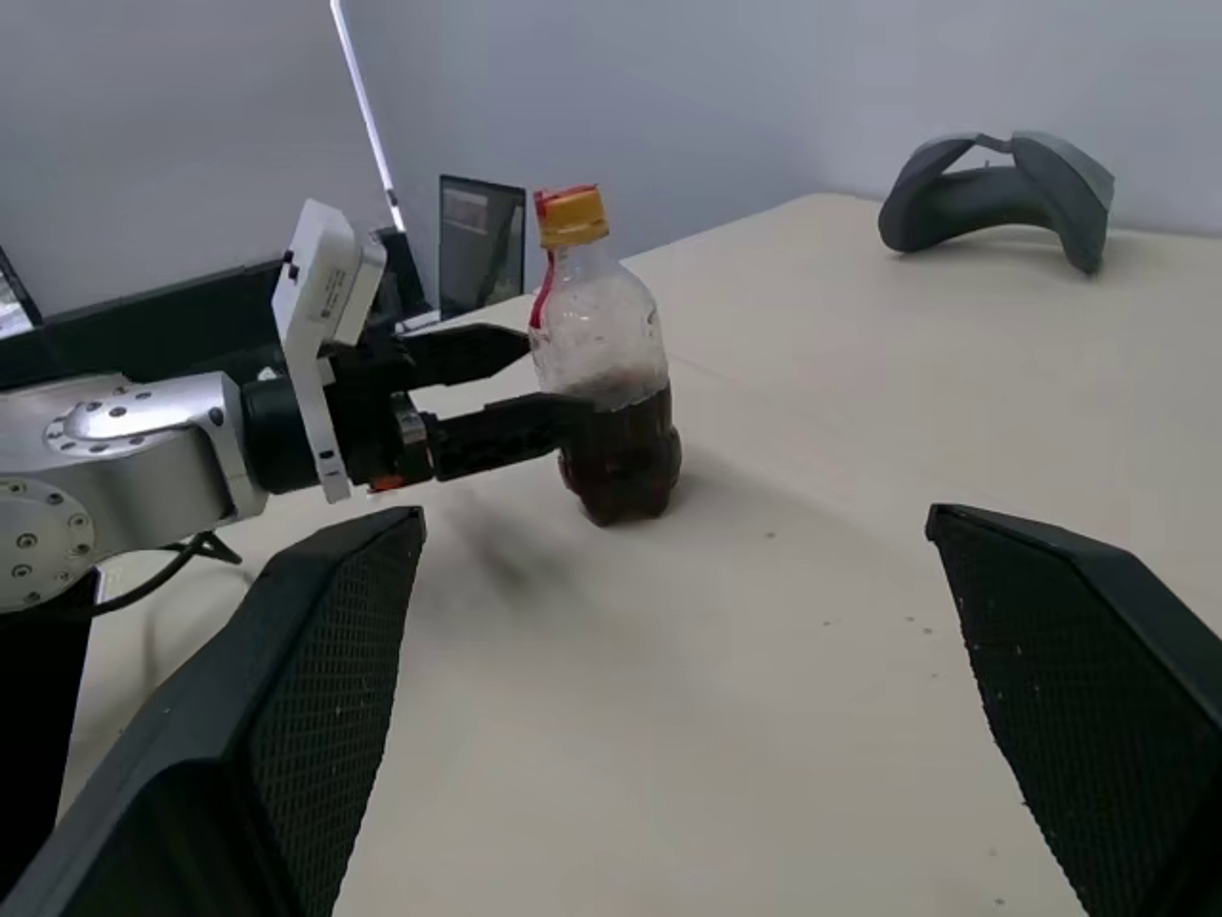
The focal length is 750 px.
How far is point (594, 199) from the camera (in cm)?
31.4
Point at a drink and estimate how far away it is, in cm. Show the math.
Location: (621, 467)
Edges: (562, 470), (681, 448)
Apparent span = √((681 − 562)² + (470 − 448)²) = 121 px
Real span ≈ 5.9 cm
Distance = focal length × real span / apparent span = 750 × 5.9 / 121 = 36.6 cm
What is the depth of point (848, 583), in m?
0.308
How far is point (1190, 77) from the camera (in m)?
0.525
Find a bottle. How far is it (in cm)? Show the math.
Location: (596, 325)
Edges: (570, 190), (627, 516)
Apparent span = √((627 − 570)² + (516 − 190)²) = 331 px
Real span ≈ 15.3 cm
Distance = focal length × real span / apparent span = 750 × 15.3 / 331 = 34.7 cm
